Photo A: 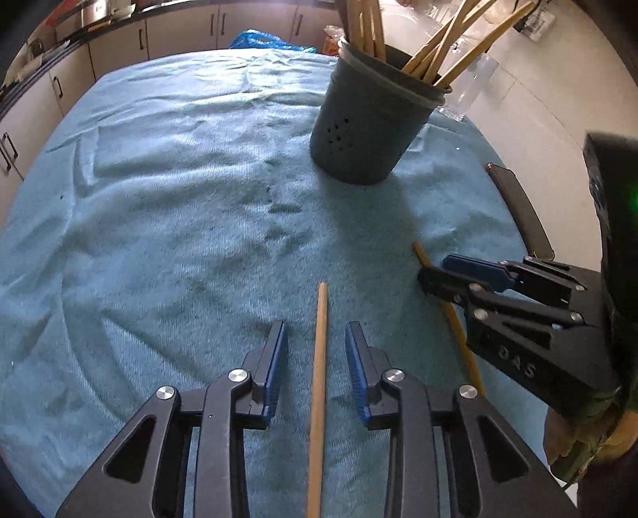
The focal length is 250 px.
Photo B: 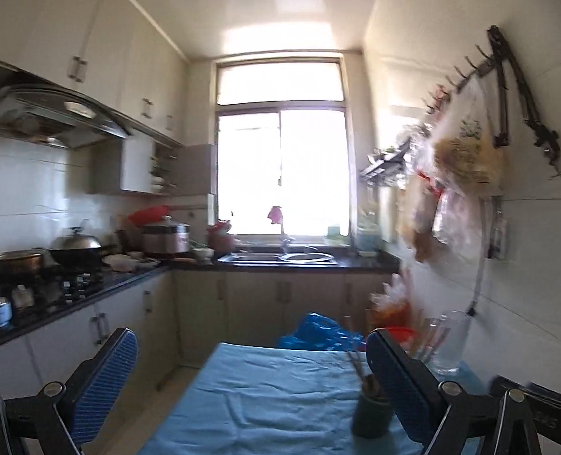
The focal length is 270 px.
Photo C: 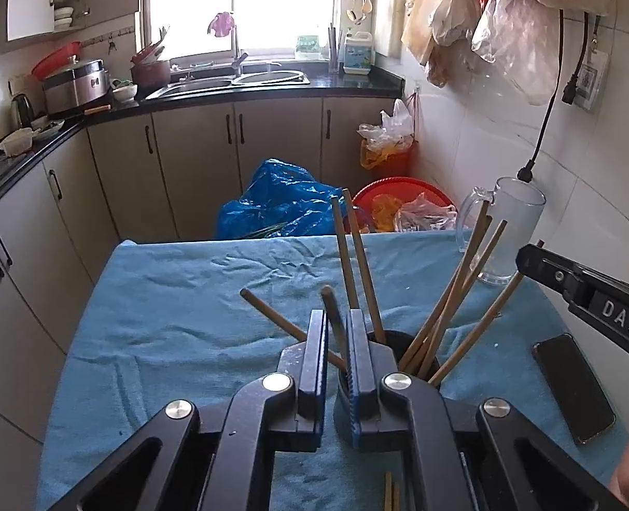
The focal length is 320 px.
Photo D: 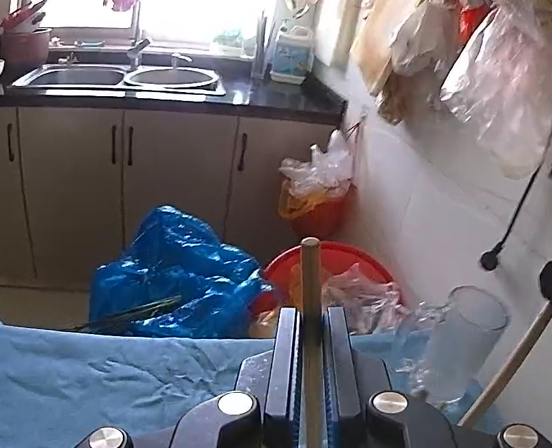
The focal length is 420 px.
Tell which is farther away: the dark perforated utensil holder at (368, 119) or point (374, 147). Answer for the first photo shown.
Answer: Point (374, 147).
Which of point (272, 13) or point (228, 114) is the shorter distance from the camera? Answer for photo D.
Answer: That would be point (228, 114).
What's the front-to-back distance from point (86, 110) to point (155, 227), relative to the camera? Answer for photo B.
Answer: I'd say 29.1 inches.
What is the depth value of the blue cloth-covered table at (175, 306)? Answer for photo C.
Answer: 15.9 inches from the camera.
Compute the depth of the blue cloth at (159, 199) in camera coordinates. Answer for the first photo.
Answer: Looks like 5.6 inches.
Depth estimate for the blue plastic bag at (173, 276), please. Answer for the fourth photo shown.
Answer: That's 32.4 inches.
